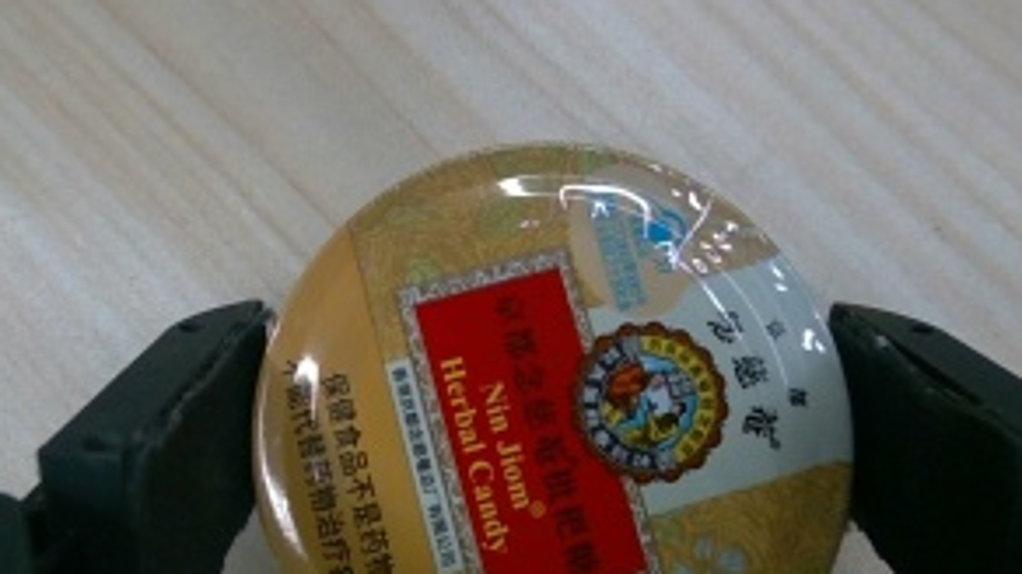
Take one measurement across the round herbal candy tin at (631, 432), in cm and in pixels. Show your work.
Physical size ≈ 6.2 cm
Edges: (260, 432), (848, 432)
Size in the image = 848 - 260 = 588 px
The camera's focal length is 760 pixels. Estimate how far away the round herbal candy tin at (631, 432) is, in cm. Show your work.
Distance from the camera = focal length * physical size / size in the image = 760 * 6.2 / 588 = 8.0 cm
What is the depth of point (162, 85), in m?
0.118
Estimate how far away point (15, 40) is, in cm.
11.9
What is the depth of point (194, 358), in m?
0.078
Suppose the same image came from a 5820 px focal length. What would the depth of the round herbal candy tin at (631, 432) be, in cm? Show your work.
Distance from the camera = focal length * physical size / size in the image = 5820 * 6.2 / 588 = 61.4 cm
